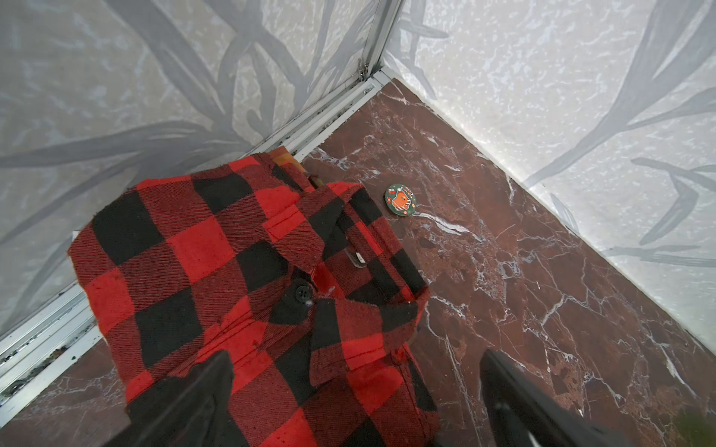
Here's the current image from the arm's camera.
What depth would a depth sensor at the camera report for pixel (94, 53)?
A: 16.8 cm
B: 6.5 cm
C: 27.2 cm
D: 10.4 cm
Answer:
A
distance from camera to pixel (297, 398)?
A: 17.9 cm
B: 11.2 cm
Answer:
A
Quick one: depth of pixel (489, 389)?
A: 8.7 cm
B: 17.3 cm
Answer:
A
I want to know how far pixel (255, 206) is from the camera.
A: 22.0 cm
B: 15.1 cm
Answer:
A
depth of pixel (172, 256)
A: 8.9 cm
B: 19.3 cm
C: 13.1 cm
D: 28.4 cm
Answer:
B
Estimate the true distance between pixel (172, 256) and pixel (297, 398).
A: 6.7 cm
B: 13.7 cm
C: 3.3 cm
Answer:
B
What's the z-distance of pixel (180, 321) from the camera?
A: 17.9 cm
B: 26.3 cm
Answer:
A
